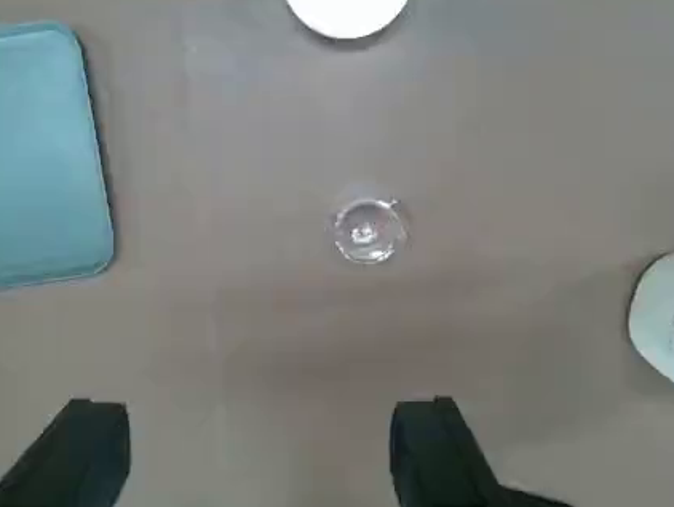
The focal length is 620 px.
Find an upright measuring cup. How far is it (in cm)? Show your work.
Position in the image: (369, 229)
Opposite edges: (334, 231), (406, 231)
Size in the image = 406 - 334 = 72 px
True size ≈ 7.2 cm
Distance from the camera = focal length × true size / size in the image = 620 × 7.2 / 72 = 62.0 cm
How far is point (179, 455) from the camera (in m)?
0.654
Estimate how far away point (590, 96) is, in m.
0.607
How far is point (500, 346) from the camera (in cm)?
63.8
